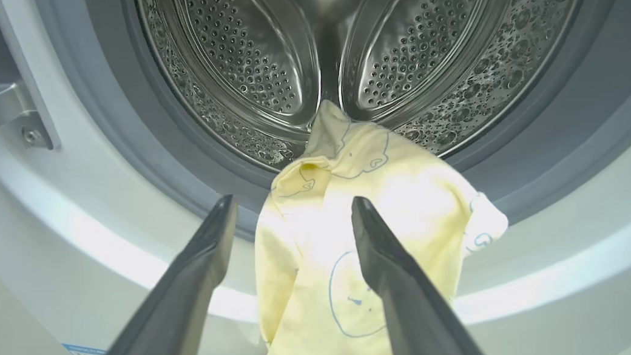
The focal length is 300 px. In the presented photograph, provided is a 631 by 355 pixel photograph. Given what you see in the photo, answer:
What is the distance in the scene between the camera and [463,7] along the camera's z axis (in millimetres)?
445

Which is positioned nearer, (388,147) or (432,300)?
(432,300)

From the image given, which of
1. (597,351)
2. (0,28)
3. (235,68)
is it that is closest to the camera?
(0,28)

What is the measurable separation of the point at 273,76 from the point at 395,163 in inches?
13.50

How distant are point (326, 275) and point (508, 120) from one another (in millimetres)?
180

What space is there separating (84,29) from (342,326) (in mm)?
225

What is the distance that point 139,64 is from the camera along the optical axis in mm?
174

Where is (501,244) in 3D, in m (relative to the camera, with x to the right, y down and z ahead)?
(0.134, 0.048, 0.225)

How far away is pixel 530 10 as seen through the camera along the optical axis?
14.30 inches

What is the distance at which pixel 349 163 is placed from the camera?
0.756ft

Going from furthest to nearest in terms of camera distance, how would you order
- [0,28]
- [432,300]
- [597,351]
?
[597,351] → [0,28] → [432,300]

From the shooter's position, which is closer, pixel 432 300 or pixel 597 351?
pixel 432 300

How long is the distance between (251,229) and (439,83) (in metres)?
0.433

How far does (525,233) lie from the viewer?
218 mm

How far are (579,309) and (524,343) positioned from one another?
0.063 meters

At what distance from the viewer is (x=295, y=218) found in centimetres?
18.9

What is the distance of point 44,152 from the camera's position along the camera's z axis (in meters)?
0.172

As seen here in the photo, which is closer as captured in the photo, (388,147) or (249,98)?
(388,147)

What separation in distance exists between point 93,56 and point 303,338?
0.214 meters

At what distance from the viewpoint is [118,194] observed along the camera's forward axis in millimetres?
190

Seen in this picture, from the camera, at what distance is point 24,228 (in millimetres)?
182

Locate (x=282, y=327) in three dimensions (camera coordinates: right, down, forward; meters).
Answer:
(-0.023, 0.104, 0.210)

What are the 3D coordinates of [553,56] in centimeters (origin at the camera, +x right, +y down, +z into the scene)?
(17.0, -8.6, 21.2)
